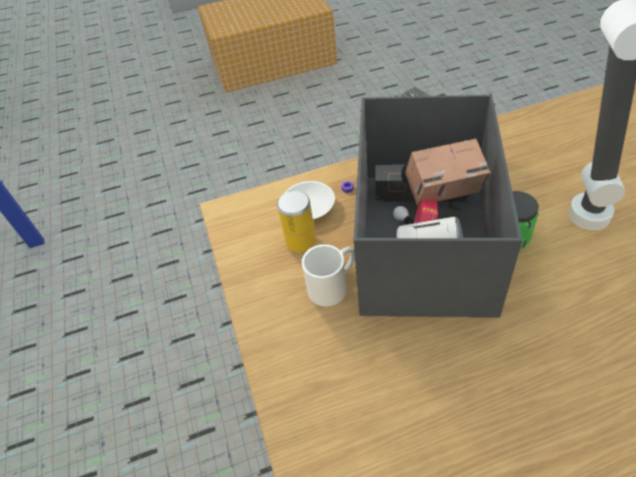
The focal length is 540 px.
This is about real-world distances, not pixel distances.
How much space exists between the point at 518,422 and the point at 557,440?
6.2cm

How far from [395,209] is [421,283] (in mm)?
261

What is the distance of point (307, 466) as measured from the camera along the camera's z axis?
2.774ft

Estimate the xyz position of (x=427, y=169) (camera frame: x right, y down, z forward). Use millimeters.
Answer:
(196, -123, 957)

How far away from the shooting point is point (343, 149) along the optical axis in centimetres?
272.2

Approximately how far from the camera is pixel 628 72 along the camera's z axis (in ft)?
2.71

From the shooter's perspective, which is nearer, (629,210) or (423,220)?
(423,220)

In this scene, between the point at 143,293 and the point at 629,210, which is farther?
the point at 143,293

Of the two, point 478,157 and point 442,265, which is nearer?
point 442,265

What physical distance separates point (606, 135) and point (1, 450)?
6.726 ft

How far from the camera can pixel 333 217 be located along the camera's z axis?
118.3 centimetres

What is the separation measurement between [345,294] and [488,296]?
0.27m

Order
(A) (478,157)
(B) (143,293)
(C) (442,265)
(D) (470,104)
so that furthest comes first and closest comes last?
1. (B) (143,293)
2. (D) (470,104)
3. (A) (478,157)
4. (C) (442,265)

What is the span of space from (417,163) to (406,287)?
0.22m

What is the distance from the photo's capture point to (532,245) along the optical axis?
1079 mm

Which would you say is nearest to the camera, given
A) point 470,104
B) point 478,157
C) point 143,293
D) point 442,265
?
point 442,265

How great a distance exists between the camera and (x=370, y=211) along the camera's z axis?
3.871 ft

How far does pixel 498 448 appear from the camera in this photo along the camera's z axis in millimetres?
829

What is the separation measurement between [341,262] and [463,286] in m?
0.23

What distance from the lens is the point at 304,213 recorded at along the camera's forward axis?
104.4cm

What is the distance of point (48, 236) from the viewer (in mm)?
2527

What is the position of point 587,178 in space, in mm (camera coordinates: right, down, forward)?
(531, -118, 1039)

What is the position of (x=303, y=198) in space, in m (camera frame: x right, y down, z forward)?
(-0.028, -0.079, 1.059)
